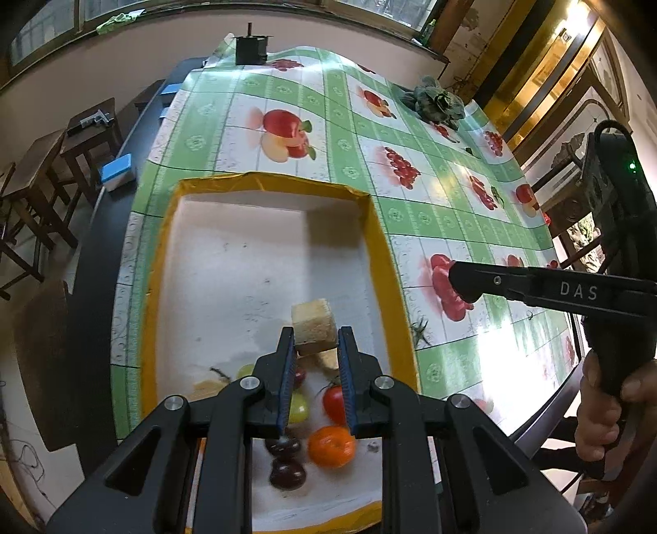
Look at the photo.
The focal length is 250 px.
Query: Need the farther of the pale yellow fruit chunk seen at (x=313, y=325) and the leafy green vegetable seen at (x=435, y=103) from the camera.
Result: leafy green vegetable
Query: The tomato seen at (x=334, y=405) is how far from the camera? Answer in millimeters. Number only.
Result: 170
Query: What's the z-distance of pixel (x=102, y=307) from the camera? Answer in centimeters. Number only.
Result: 16.5
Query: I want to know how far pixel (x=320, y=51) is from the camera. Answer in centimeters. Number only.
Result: 40.8
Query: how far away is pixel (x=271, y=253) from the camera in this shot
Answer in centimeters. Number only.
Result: 22.7
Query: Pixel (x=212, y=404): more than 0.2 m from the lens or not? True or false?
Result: false
